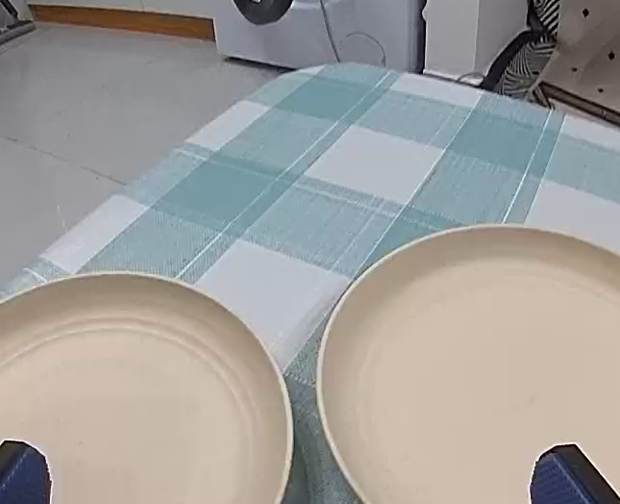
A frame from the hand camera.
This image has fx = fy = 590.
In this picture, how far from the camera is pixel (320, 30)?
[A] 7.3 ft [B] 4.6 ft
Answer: [B] 4.6 ft
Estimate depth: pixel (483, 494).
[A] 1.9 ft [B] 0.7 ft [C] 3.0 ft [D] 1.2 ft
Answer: [B] 0.7 ft
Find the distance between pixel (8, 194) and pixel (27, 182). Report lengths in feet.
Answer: 0.2 ft.
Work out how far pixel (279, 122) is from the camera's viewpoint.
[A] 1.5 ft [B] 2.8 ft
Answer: [A] 1.5 ft
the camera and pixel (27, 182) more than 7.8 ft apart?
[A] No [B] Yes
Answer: [A] No
